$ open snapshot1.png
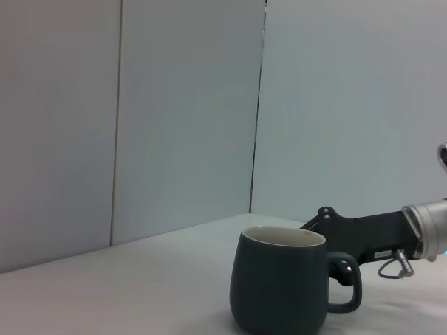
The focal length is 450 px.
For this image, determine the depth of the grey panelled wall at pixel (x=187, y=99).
About 762mm
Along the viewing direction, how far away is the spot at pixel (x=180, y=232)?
About 775mm
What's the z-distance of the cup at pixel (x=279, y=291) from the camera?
About 396mm
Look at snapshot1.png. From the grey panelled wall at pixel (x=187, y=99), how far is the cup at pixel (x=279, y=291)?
About 443mm
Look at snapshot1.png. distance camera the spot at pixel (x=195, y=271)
About 576mm
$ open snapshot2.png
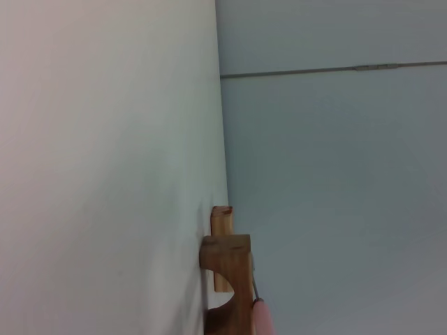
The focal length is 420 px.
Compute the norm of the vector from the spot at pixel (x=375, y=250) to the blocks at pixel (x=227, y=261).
About 388mm
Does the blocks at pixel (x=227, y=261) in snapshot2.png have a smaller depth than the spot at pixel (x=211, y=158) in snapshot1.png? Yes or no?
Yes
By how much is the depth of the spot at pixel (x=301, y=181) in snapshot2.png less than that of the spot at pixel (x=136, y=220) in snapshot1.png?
151mm
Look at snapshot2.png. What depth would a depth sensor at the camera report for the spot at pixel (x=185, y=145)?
About 224mm
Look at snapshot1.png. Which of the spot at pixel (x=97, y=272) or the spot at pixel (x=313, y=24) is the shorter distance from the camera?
The spot at pixel (x=97, y=272)
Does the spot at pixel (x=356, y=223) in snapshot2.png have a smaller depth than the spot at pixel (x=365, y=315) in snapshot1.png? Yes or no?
No
